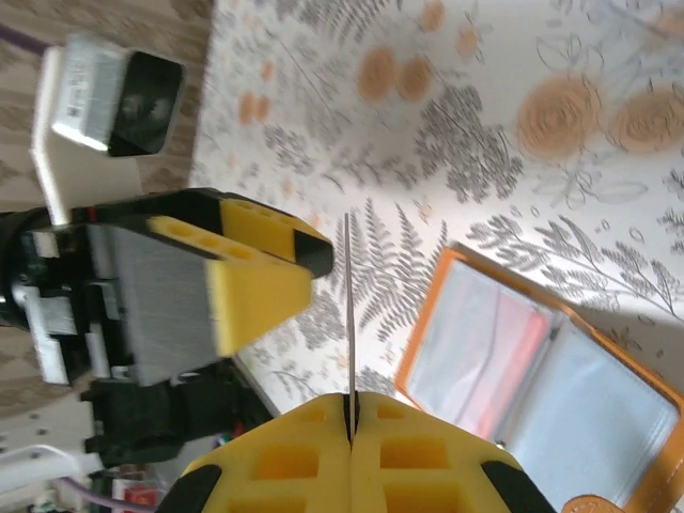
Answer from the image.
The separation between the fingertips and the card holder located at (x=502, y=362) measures 15.0 cm.
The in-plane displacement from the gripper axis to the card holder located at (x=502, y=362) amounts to 8.2 cm to the right and 7.1 cm down.
